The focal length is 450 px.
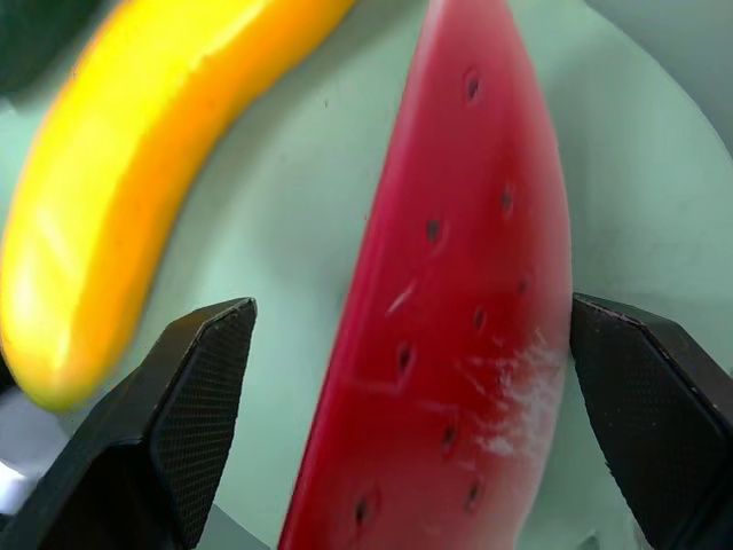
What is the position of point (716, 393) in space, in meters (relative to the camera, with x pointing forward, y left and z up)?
(0.060, -0.048, -0.016)

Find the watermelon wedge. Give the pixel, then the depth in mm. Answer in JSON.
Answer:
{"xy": [458, 343], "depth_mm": 71}

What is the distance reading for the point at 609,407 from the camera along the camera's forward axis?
0.078 metres

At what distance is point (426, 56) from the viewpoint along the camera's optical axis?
0.212ft

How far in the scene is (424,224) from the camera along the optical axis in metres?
0.066

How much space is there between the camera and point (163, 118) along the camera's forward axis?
11.1cm

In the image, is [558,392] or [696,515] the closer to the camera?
[696,515]

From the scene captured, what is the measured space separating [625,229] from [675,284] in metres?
0.015

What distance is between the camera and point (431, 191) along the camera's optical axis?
0.066 meters

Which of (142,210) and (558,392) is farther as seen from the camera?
(142,210)

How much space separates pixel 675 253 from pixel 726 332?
19 millimetres

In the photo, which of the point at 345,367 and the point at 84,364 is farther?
the point at 84,364

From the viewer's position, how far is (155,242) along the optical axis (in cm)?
12.4

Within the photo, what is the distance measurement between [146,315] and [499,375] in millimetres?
111

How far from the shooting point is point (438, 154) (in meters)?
0.067

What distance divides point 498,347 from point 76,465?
6.3cm

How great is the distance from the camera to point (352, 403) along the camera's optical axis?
6.1 centimetres

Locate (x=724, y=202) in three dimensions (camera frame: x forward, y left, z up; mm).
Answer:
(93, -76, 15)
